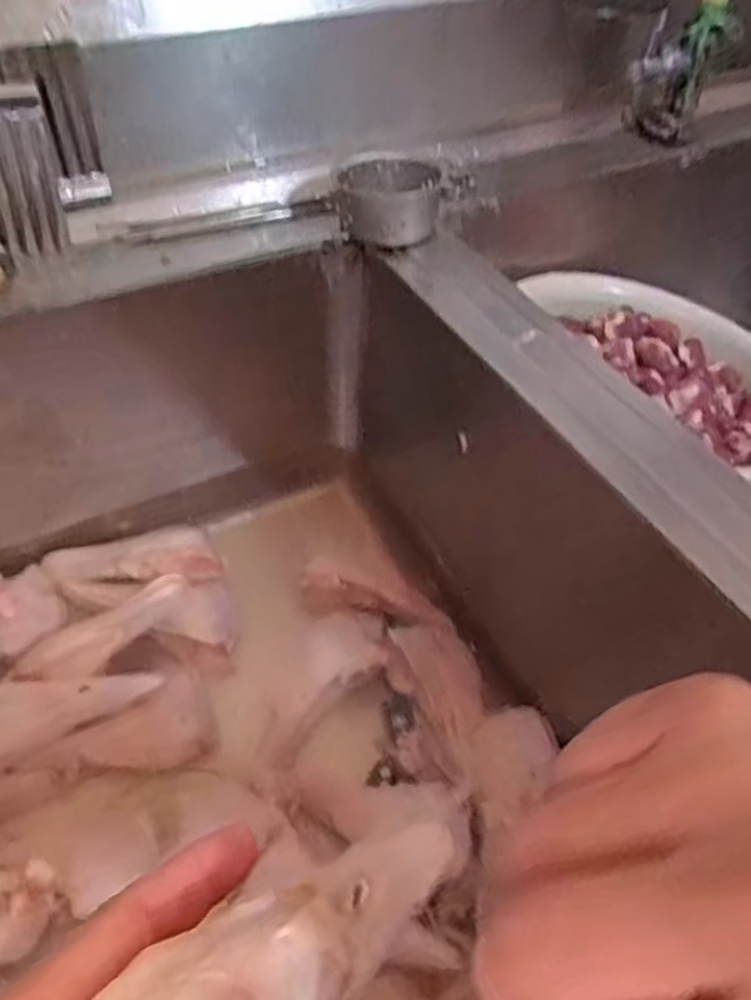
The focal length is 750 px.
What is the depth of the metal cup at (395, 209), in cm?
50.5
